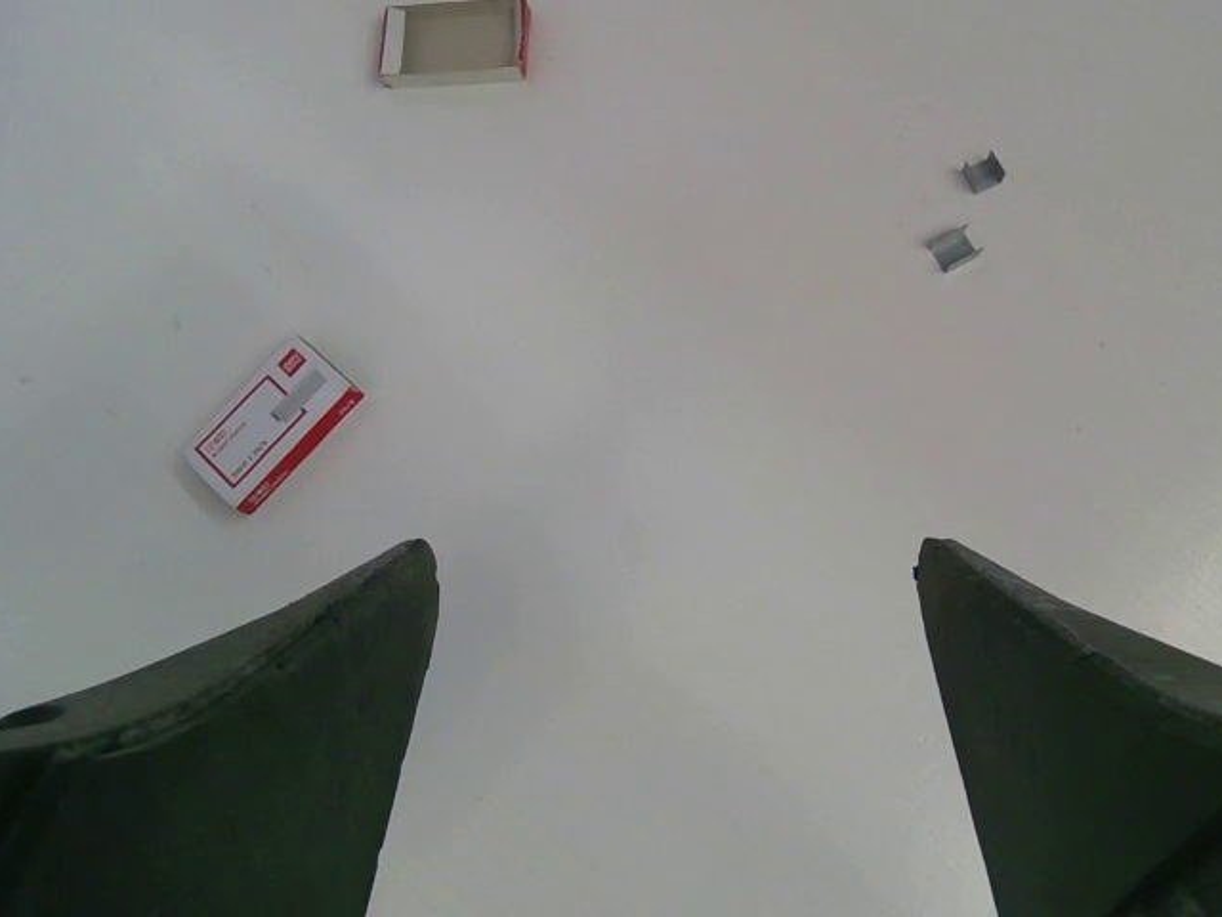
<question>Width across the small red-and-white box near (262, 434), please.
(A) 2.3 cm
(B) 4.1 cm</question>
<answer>(B) 4.1 cm</answer>
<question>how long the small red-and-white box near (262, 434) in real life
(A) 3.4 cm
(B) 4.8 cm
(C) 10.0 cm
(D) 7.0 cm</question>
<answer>(D) 7.0 cm</answer>
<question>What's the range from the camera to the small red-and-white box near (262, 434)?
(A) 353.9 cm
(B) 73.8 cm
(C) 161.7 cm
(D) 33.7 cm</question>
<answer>(D) 33.7 cm</answer>
